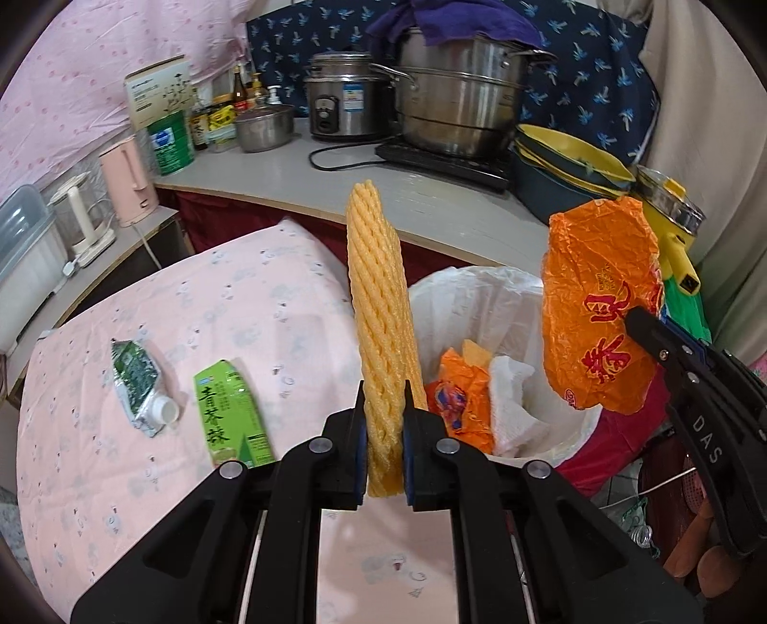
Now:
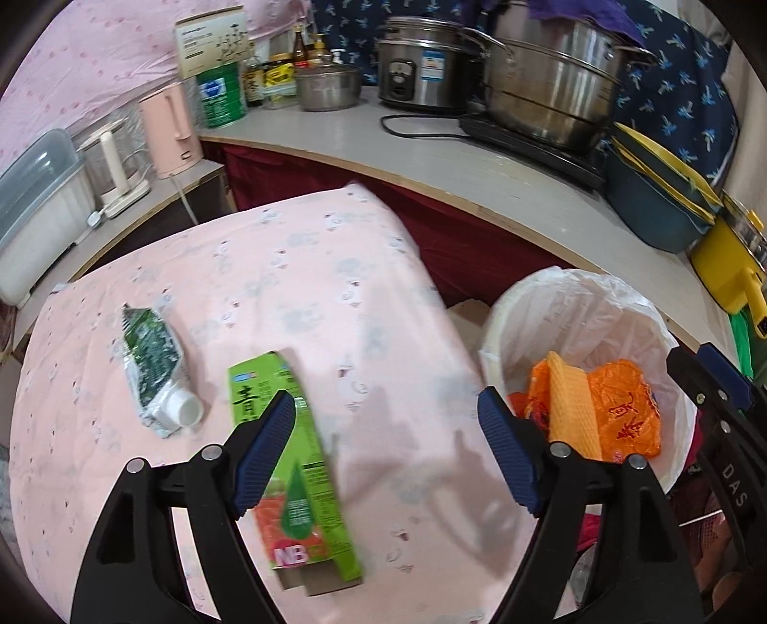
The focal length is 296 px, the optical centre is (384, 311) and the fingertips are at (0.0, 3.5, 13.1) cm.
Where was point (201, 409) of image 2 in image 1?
[177, 410]
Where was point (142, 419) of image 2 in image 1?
[134, 423]
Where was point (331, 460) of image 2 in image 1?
[270, 433]
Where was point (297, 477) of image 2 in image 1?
[245, 445]
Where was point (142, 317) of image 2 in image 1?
[126, 347]
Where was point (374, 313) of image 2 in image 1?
[298, 325]
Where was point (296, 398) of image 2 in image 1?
[241, 391]
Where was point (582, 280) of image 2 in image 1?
[478, 274]
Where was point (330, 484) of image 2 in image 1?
[269, 449]
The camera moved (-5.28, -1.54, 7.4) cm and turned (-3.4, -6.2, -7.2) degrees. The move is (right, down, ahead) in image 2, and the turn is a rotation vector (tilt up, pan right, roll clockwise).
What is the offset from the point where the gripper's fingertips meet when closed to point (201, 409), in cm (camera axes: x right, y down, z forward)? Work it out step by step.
Same point in image 1: (177, 410)
Lens distortion: noticeable, but triangulation still works here
Corrected for the turn = (177, 410) rotated by (3.4, 6.2, 7.2) degrees = (215, 363)
Disparity in y = 363 − 409 = -46 px
Pixels from centre = 363 − 311 = 52 px
Depth = (focal length × move down − pixels from centre × move ahead) / disparity = (296 × (-1.54) − 52 × 7.4) / (-46) = (-455.84 − 384.8) / (-46) = -840.64 / (-46) = 18.3 cm
Right of the camera ≈ -13.9 cm
Down from the camera ≈ 7.4 cm
Offset = (right, down, depth) − fingertips = (-13.9, 7.4, 18.3) − (0.0, 3.5, 13.1) = (-13.9, 3.9, 5.2) cm
Between the fingers? no
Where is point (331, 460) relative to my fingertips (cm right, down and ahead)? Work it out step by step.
Same point in image 1: (270, 433)
Lens distortion: noticeable, but triangulation still works here
Corrected for the turn = (270, 433) rotated by (3.4, 6.2, 7.2) degrees = (295, 397)
Disparity in y = 397 − 460 = -63 px
Pixels from centre = 397 − 311 = 86 px
Depth = (focal length × move down − pixels from centre × move ahead) / disparity = (296 × (-1.54) − 86 × 7.4) / (-63) = (-455.84 − 636.4) / (-63) = -1092.24 / (-63) = 17.3 cm
Right of the camera ≈ -3.4 cm
Down from the camera ≈ 9.7 cm
Offset = (right, down, depth) − fingertips = (-3.4, 9.7, 17.3) − (0.0, 3.5, 13.1) = (-3.4, 6.2, 4.2) cm
Between the fingers? no
